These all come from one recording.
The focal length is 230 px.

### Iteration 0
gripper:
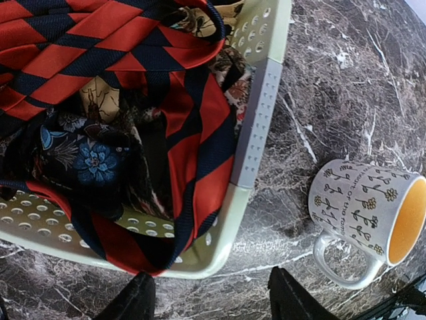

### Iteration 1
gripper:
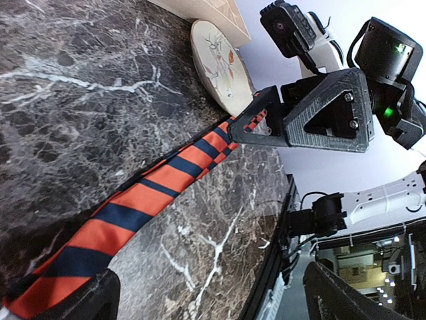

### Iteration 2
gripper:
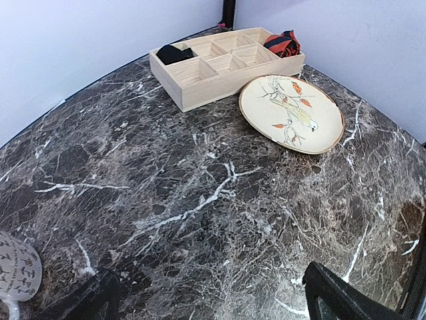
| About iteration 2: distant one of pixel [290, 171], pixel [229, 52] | pixel [229, 52] |
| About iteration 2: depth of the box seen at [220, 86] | 40 cm |
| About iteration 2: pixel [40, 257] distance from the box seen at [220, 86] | 40 cm |
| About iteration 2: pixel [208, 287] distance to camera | 24 cm |
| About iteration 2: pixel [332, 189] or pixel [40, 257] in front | pixel [40, 257] |
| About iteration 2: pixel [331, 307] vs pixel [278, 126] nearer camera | pixel [331, 307] |
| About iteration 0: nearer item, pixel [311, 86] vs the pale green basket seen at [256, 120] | the pale green basket seen at [256, 120] |
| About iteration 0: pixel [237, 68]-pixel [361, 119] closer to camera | pixel [237, 68] |
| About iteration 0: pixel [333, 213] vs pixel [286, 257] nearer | pixel [333, 213] |
